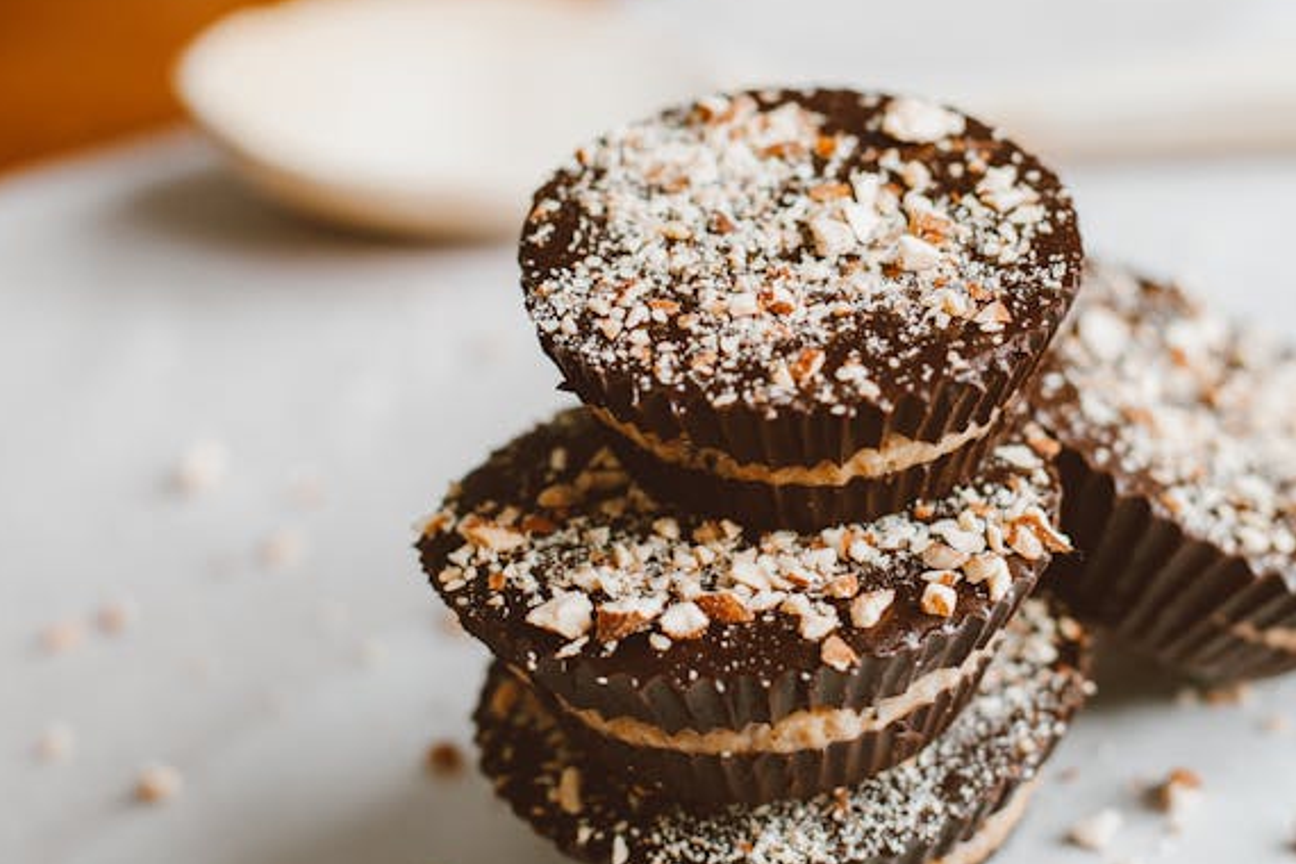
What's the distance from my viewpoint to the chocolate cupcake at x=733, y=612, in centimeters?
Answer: 40.8 centimeters.
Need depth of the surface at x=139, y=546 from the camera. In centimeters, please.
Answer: 51.3 centimeters from the camera.
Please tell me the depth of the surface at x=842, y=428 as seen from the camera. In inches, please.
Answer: Its depth is about 15.9 inches.
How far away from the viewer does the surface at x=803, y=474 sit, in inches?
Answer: Roughly 16.2 inches from the viewpoint.
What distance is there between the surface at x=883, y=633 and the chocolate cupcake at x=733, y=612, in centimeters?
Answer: About 1.5 centimeters, straight-line.
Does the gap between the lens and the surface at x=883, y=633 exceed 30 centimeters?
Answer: Yes
